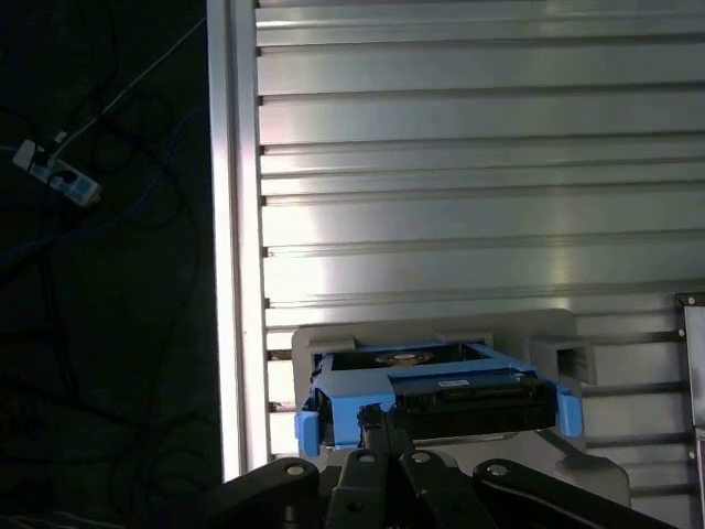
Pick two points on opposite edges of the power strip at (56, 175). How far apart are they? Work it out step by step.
Real size ≈ 7.0 cm
Edges: (50, 186), (65, 163)
Size in pixels = √((65 − 50)² + (186 − 163)²) = 27 px
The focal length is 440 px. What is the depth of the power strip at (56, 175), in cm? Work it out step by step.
Depth = focal length × real size / size in pixels = 440 × 7.0 / 27 = 114.1 cm
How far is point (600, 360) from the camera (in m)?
0.34
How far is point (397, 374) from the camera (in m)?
0.21
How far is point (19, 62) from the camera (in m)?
1.14
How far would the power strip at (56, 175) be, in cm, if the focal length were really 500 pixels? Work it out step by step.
Depth = focal length × real size / size in pixels = 500 × 7.0 / 27 = 129.6 cm
